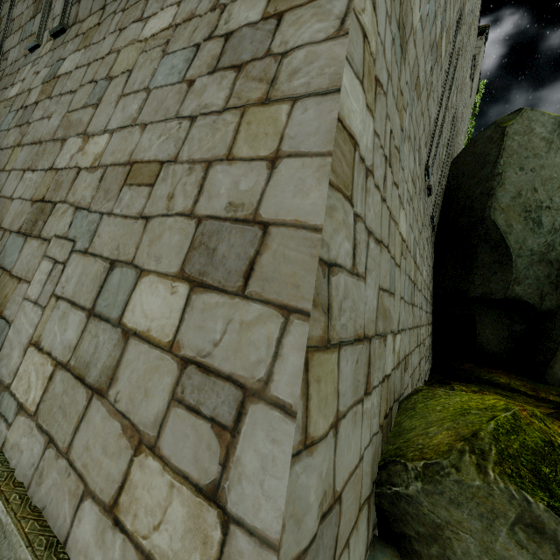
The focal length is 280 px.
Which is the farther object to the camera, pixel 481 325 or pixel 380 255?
pixel 481 325

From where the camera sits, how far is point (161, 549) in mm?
1077

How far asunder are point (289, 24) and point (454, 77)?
7995 mm

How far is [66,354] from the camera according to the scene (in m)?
1.77

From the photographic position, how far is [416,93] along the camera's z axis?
13.3ft

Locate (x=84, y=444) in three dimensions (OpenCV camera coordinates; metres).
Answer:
(-1.01, 0.84, 1.44)

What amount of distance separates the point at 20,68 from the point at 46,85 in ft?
7.08

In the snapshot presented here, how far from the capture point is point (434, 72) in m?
4.86

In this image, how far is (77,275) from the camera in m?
1.97

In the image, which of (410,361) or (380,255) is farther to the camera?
(410,361)

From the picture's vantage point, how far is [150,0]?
2928 millimetres

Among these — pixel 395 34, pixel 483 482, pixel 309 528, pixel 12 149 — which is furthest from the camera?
pixel 12 149

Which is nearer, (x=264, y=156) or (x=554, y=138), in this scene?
(x=264, y=156)

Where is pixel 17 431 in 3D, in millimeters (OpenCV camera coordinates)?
(-1641, 947, 1747)

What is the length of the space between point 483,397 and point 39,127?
5602 millimetres

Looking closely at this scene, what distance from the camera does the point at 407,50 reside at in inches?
127

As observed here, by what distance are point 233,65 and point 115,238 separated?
4.57ft

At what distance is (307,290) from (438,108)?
6.81 metres

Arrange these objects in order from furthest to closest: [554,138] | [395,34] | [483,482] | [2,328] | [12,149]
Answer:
[554,138]
[12,149]
[395,34]
[2,328]
[483,482]

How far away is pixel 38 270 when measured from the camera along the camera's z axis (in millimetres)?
2260

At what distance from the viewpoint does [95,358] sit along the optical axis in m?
1.61

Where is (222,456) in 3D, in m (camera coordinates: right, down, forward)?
(-0.22, 0.68, 1.08)

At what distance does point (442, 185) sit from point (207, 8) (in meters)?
9.72
